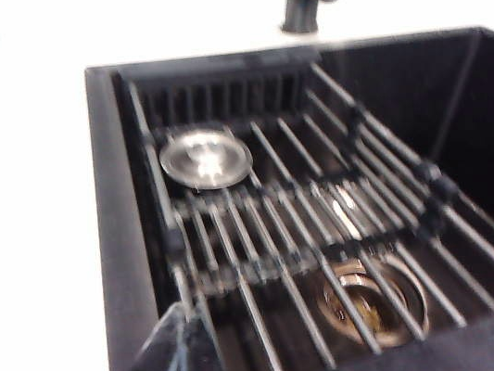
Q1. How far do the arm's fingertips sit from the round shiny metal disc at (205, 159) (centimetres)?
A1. 29.3

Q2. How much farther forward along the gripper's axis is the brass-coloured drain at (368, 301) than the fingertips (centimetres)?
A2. 26.4

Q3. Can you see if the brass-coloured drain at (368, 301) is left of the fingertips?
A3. no

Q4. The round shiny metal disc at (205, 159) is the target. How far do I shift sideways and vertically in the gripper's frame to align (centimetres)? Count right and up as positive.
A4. [-1.5, -11.3]

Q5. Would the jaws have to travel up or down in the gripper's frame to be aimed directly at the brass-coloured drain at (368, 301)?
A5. down

